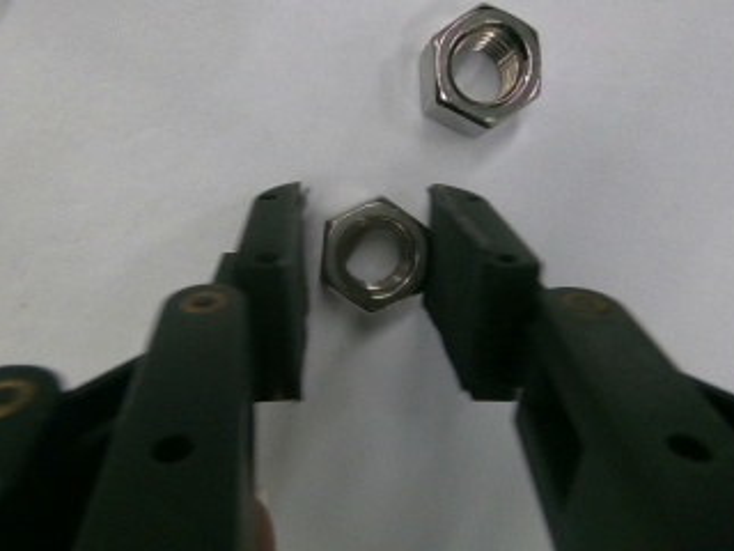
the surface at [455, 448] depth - 11.4cm
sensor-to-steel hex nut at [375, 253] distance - 10.7cm
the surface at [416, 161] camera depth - 10.7cm
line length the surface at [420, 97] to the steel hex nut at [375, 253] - 3.4cm
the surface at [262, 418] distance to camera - 10.9cm
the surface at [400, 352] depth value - 11.1cm
